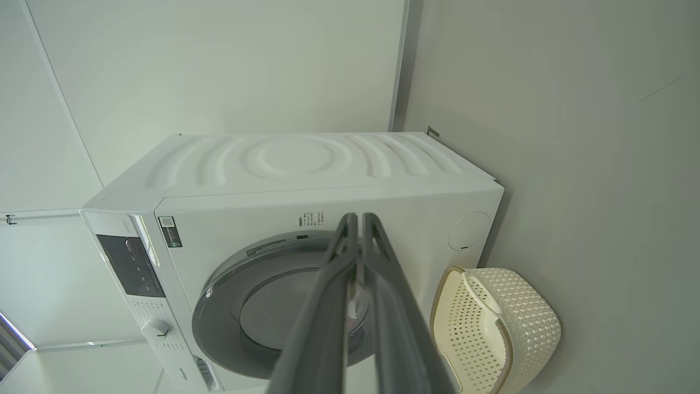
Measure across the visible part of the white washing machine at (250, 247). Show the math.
Actual span ≈ 81.1 cm
Edges: (125, 299), (465, 160)
Apparent span = √((465 - 125)² + (299 - 160)²) = 367 px
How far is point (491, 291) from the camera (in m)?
0.513
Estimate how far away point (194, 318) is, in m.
0.516
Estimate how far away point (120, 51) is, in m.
0.716
